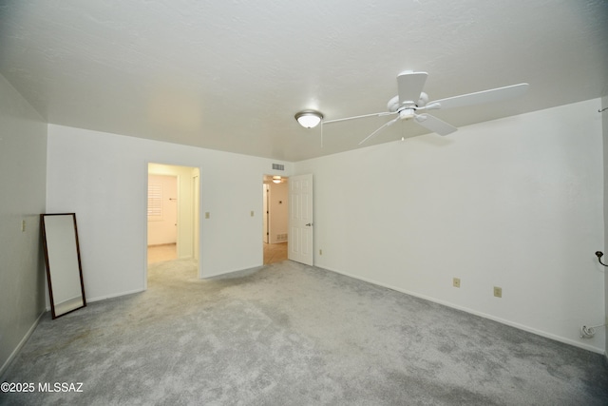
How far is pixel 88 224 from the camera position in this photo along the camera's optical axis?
10.0ft

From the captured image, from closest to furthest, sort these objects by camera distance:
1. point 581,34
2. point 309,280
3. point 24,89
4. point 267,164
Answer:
point 581,34 < point 24,89 < point 309,280 < point 267,164

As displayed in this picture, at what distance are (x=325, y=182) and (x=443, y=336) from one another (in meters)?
3.15

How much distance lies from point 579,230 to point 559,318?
927mm

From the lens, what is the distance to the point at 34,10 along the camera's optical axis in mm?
1148

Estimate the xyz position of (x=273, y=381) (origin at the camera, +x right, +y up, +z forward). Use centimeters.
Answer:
(-24, -140, 171)

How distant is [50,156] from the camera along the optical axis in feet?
9.18

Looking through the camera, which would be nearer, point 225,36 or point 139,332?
point 225,36

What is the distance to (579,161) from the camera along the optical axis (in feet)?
7.14

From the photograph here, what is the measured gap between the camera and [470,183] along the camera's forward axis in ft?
9.23

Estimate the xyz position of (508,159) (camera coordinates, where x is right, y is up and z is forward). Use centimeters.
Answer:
(240, 51, 255)

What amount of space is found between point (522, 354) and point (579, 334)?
0.71 m

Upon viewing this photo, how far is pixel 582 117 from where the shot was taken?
2160mm

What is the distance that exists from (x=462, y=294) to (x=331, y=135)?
9.16 feet

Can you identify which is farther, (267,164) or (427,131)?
(267,164)

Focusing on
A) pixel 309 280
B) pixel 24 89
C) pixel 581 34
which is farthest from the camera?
pixel 309 280

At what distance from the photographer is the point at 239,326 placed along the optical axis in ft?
8.09

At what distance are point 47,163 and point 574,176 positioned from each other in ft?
19.8

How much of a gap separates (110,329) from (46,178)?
2.08 metres

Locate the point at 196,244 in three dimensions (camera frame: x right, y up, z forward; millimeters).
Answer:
(-2622, -1016, 5289)

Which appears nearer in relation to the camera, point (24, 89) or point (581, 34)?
point (581, 34)

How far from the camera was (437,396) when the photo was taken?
159 cm

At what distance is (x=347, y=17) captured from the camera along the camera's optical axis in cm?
120
